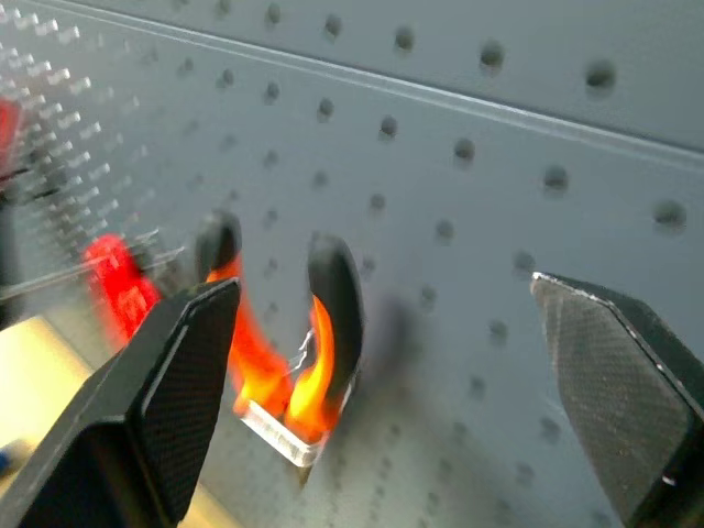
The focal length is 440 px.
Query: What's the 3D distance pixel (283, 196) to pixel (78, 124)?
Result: Between pixel (283, 196) and pixel (78, 124), the distance is 5.8 inches.
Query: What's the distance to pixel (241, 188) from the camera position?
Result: From where the picture was taken, pixel (241, 188) is about 6.7 inches away.
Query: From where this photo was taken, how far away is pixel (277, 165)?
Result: The camera is separated from pixel (277, 165) by 6.1 inches.
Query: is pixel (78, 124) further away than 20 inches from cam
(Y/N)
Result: N
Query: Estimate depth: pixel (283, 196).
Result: Pixel (283, 196) lies at roughly 6.2 inches from the camera.
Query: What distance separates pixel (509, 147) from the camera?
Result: Pixel (509, 147) lies at roughly 4.3 inches from the camera.
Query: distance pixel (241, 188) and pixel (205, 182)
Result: The distance of pixel (241, 188) from pixel (205, 182) is about 0.9 inches.
